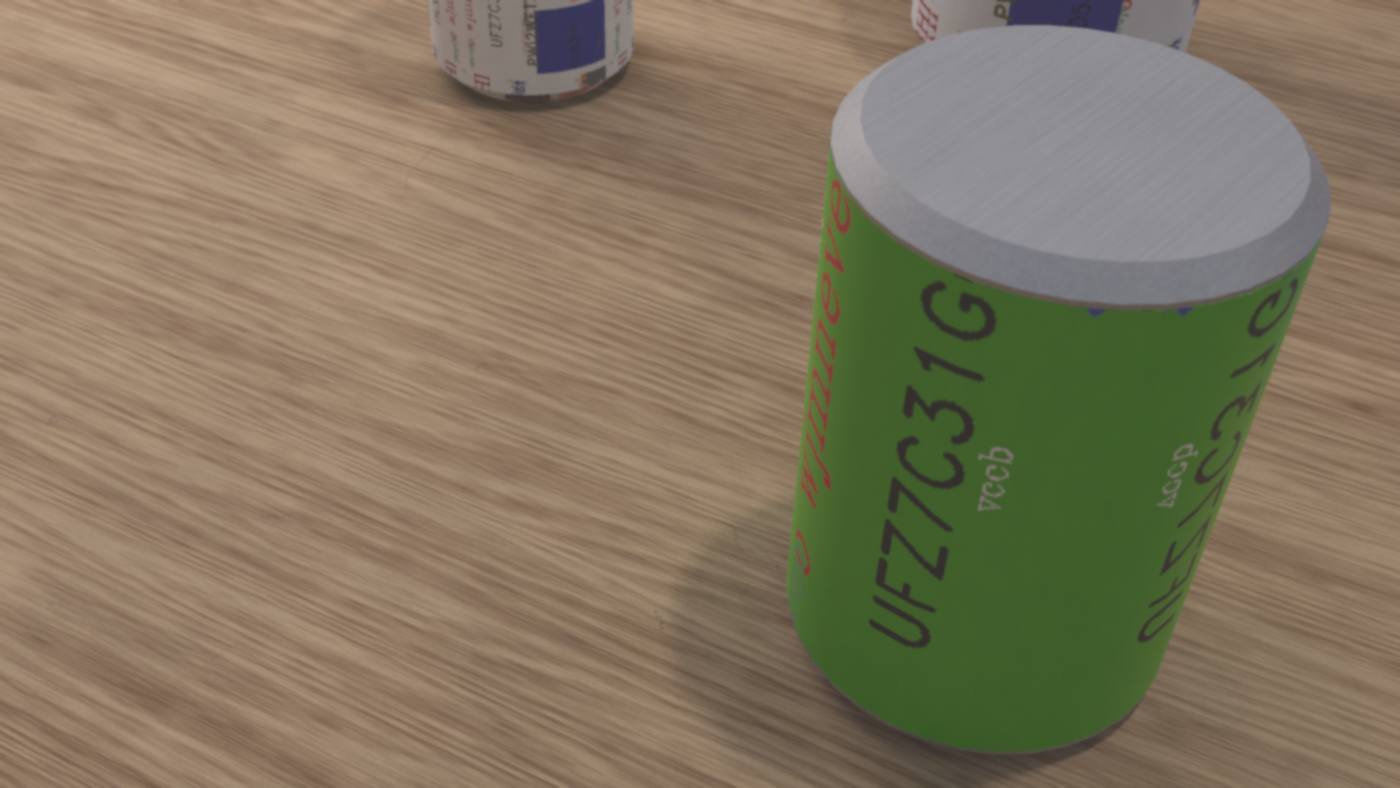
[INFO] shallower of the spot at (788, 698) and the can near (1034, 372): The can near (1034, 372).
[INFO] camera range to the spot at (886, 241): 20.5 cm.
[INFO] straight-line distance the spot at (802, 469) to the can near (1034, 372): 6.6 cm.
